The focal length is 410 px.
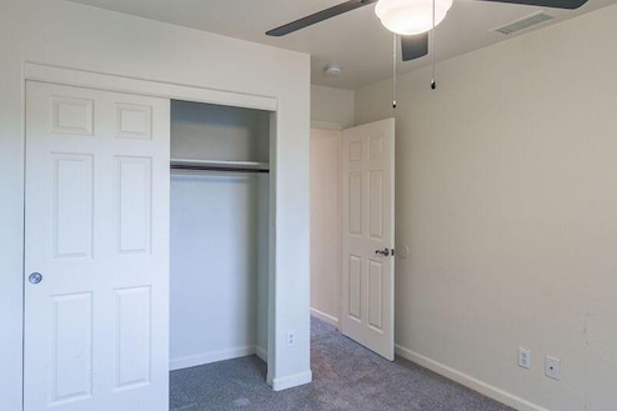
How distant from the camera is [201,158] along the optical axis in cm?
344

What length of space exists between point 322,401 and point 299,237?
1.16m

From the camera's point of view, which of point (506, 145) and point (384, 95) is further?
point (384, 95)

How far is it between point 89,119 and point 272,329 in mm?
1894

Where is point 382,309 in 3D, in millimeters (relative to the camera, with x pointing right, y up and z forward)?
(653, -915, 3662)

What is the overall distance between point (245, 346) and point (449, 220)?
2.08 metres

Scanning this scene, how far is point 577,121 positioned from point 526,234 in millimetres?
771

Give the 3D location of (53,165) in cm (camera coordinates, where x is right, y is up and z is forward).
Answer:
(-146, 23, 231)

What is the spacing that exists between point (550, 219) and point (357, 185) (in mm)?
1713

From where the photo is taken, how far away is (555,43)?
2605 millimetres

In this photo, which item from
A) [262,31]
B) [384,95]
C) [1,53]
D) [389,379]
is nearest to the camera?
[1,53]

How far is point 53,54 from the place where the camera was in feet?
7.40

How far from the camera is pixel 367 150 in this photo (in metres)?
3.82

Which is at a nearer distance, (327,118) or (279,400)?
(279,400)

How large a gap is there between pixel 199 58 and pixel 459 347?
113 inches

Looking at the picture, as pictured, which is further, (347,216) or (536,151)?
(347,216)

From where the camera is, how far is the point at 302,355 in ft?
10.4

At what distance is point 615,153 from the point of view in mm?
2361

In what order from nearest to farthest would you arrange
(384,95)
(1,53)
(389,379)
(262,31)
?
(1,53) → (262,31) → (389,379) → (384,95)

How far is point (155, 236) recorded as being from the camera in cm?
262

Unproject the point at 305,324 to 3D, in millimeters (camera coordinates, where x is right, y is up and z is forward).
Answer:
(-27, -910, 3170)

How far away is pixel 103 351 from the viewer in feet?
8.09

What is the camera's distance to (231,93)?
2.84m
